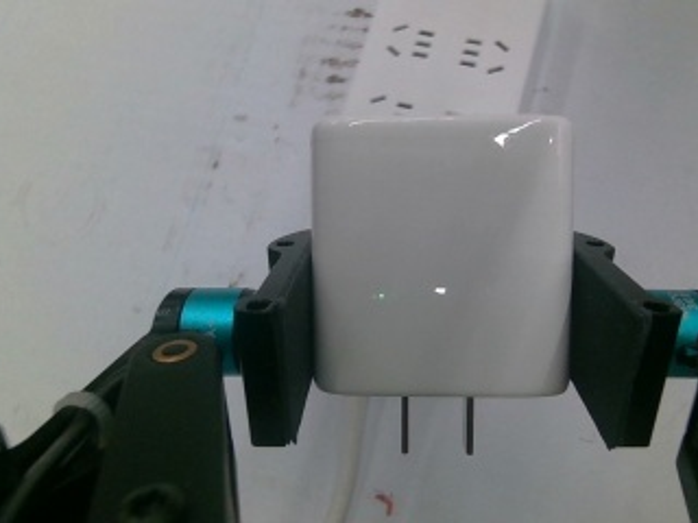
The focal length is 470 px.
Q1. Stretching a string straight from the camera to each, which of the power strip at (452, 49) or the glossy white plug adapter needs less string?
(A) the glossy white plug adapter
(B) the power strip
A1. (A) the glossy white plug adapter

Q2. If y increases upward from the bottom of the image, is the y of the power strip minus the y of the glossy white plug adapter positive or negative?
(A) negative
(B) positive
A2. (B) positive

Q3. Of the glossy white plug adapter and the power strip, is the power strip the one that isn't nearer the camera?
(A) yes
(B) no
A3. (A) yes

